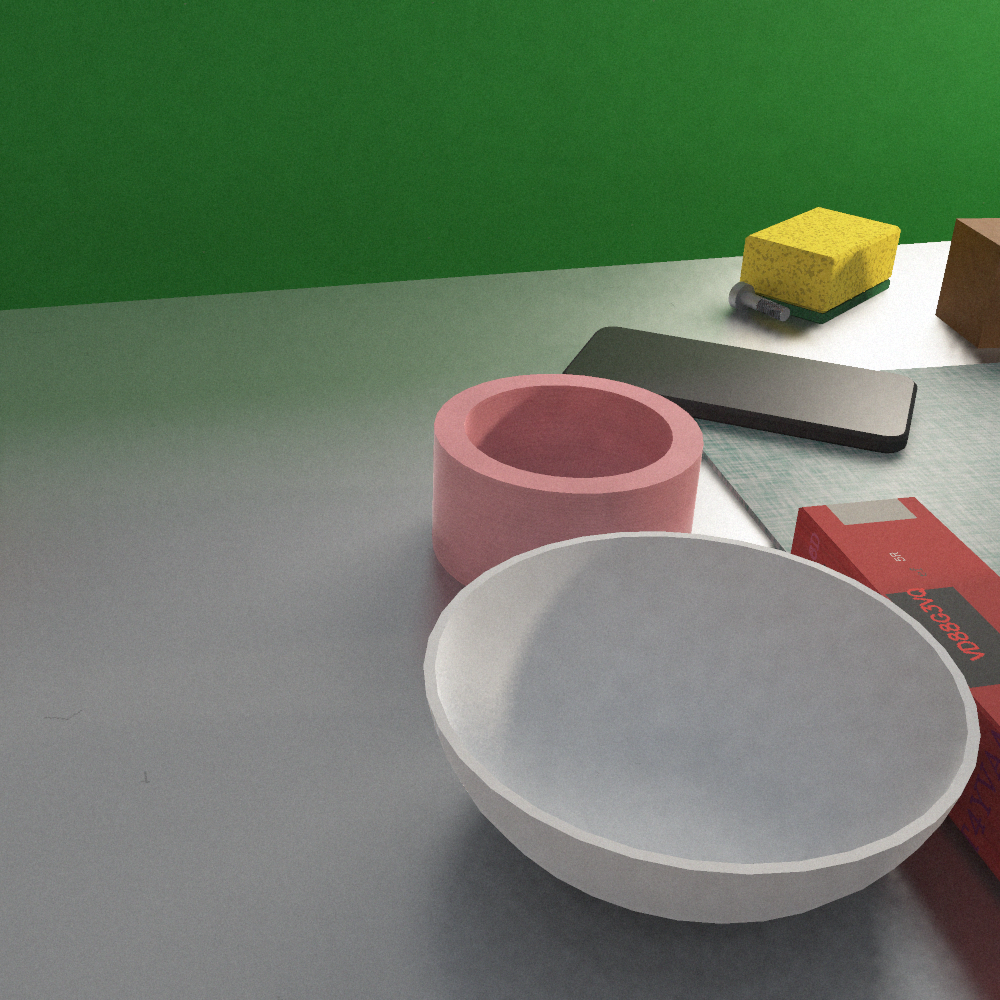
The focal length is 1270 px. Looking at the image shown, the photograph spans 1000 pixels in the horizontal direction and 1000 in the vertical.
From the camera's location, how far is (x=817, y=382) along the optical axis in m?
0.601

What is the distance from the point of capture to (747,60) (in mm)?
873

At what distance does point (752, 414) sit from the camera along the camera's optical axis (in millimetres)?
569

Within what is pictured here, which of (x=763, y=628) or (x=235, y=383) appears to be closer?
(x=763, y=628)

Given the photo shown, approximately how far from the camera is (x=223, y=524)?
486 mm

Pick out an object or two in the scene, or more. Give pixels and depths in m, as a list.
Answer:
- bowl [698, 722]: 0.387 m
- phone [758, 387]: 0.593 m

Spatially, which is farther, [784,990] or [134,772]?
[134,772]

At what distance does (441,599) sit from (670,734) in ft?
0.340

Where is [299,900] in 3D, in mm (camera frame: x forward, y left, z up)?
(325, 51, -103)

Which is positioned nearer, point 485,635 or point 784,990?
point 784,990

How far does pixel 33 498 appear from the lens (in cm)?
49.8

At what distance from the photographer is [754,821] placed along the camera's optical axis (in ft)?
1.154

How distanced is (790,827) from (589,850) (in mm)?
92

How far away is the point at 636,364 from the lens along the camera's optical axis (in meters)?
0.611

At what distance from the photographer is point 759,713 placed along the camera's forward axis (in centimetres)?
38.5

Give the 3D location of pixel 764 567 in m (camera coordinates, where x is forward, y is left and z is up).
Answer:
(0.392, -0.082, -0.021)

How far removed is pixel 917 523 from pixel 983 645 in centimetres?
6.9

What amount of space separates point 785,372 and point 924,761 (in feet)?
0.995
